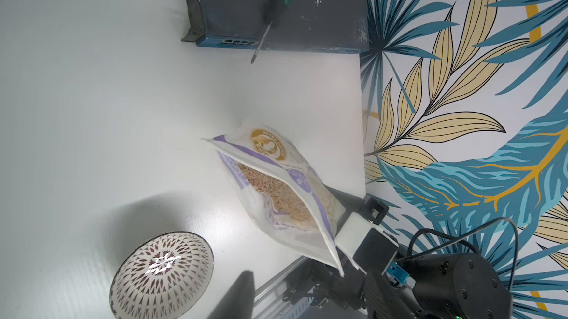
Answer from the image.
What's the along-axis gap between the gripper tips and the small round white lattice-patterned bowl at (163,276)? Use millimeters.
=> 146
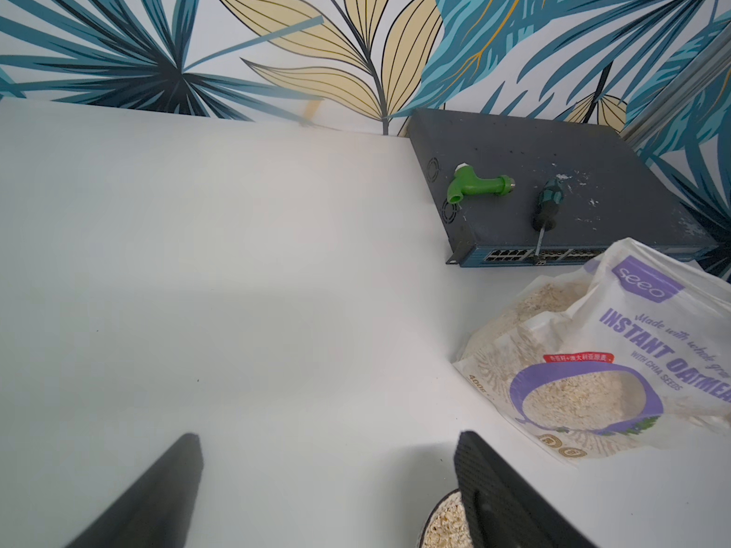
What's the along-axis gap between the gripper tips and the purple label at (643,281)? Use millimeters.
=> 117
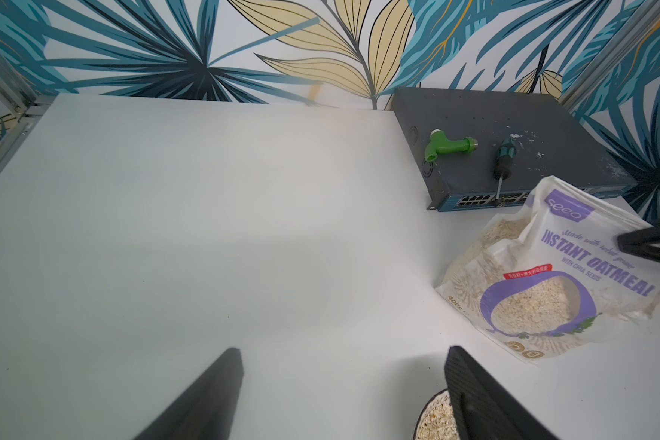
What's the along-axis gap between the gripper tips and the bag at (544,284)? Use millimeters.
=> 132
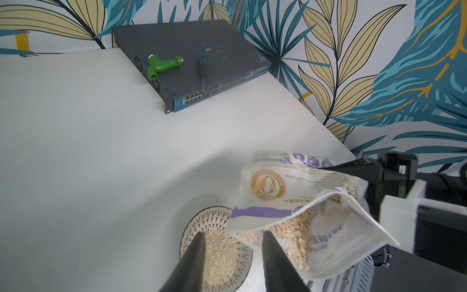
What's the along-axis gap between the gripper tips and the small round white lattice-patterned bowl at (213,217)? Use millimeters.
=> 142
